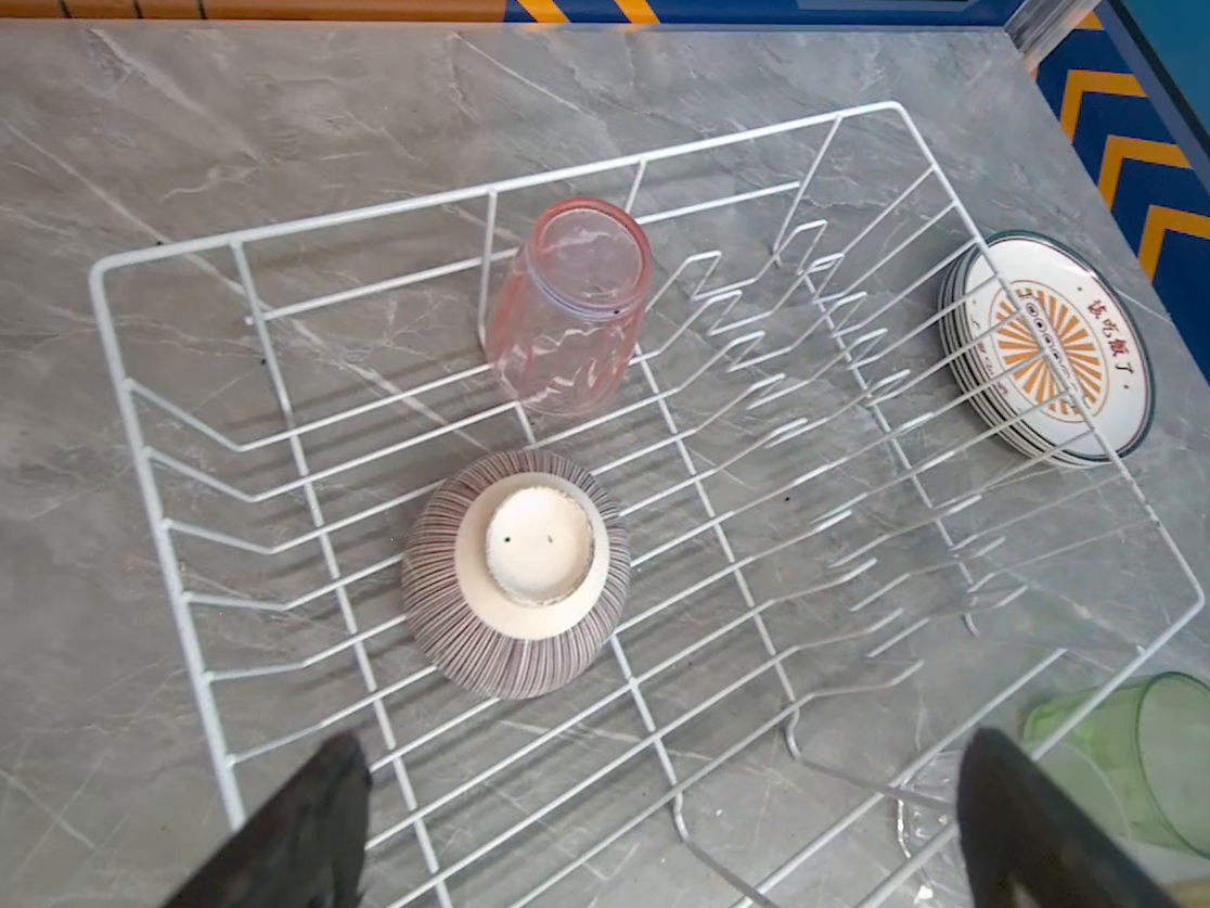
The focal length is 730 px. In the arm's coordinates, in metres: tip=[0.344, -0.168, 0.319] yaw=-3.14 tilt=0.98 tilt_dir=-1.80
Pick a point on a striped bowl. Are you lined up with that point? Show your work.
Striped bowl: at (516, 573)
Going straight down, the gripper lands at: (446, 771)
Offset right in the image ≈ 0.013 m
Offset up in the image ≈ 0.071 m
Image right, in the arm's axes = (cos(yaw), sin(yaw)) = (cos(-3.14), sin(-3.14)) = (-1.000, -0.002)
Image up, in the arm's axes = (-sin(yaw), cos(yaw)) = (0.002, -1.000)
Move = offset right × image right + offset up × image up = 0.013 × (-1.000, -0.002) + 0.071 × (0.002, -1.000) = (-0.013, -0.071) m
New position = tip + move = (0.344, -0.168) + (-0.013, -0.071) = (0.331, -0.239) m
Length of the move = √((-0.013)² + (-0.071)²) = 0.072 m
Lined up (within 0.02 m)? 0.072 ≥ 0.02, so no
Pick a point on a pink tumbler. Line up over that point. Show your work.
Pink tumbler: at (573, 307)
Going straight down, the gripper lands at: (446, 771)
Offset right in the image ≈ 0.023 m
Offset up in the image ≈ 0.178 m
Image right, in the arm's axes = (cos(yaw), sin(yaw)) = (cos(-3.14), sin(-3.14)) = (-1.000, -0.002)
Image up, in the arm's axes = (-sin(yaw), cos(yaw)) = (0.002, -1.000)
Move = offset right × image right + offset up × image up = 0.023 × (-1.000, -0.002) + 0.178 × (0.002, -1.000) = (-0.023, -0.178) m
New position = tip + move = (0.344, -0.168) + (-0.023, -0.178) = (0.321, -0.346) m
Length of the move = √((-0.023)² + (-0.178)²) = 0.179 m
Lined up already (within 0.02 m)? 0.179 ≥ 0.02, so no
